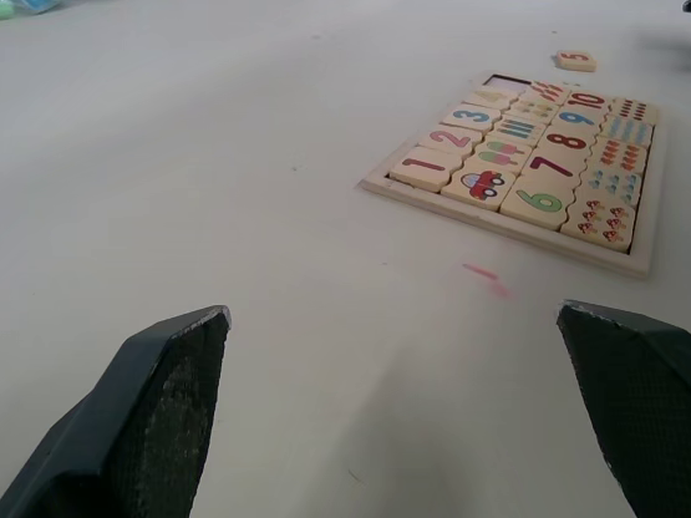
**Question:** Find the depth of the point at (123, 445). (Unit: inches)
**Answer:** 2.3 in.

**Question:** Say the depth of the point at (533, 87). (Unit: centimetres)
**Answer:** 35.1 cm.

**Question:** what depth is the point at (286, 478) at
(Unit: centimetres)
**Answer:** 13.1 cm.

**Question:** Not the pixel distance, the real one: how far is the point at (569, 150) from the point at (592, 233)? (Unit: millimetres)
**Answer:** 82 mm.

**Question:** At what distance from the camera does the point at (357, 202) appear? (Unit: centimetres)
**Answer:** 23.8 cm.

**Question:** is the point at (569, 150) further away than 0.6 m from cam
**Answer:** No.

